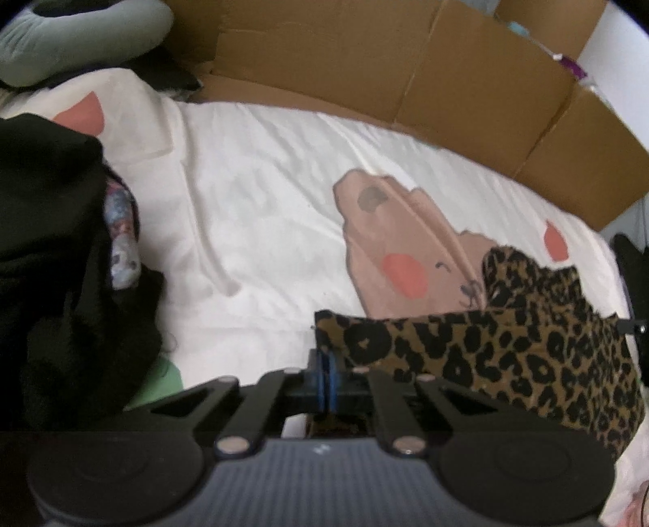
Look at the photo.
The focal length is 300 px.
<question>I want to know how far the spot at pixel (469, 435) is from the camera. Give it in centimeters. Just the number.</question>
<answer>5.6</answer>
<question>From where this photo was taken, how far away is the spot at pixel (180, 192), in centimeters? Just the number.</question>
<answer>19.9</answer>
<question>Compute the depth of the spot at pixel (298, 273) in camera coordinates. Give it in centimeters. Just the number.</question>
<answer>19.4</answer>
<question>From this vantage point, how far off is the spot at pixel (546, 293), in centimeters? Just the number.</question>
<answer>19.5</answer>
<question>Which is the more distant of the spot at pixel (265, 405) and the spot at pixel (419, 35)?</question>
<answer>spot at pixel (419, 35)</answer>
